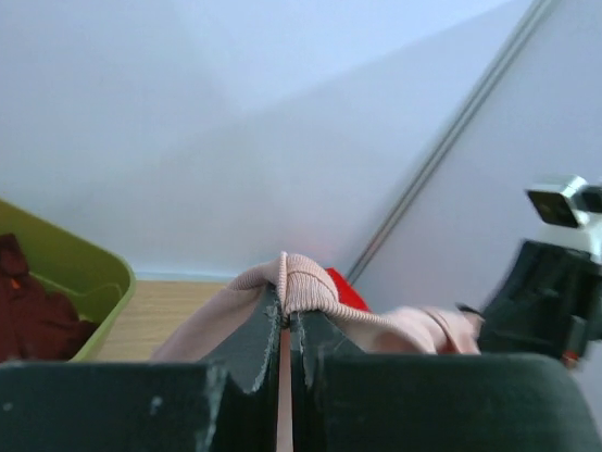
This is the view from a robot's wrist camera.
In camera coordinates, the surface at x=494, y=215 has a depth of 0.984m.
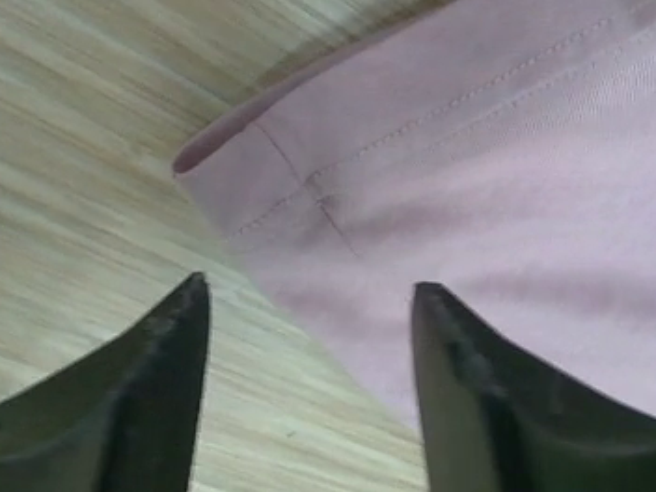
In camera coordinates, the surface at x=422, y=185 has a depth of 0.179m.
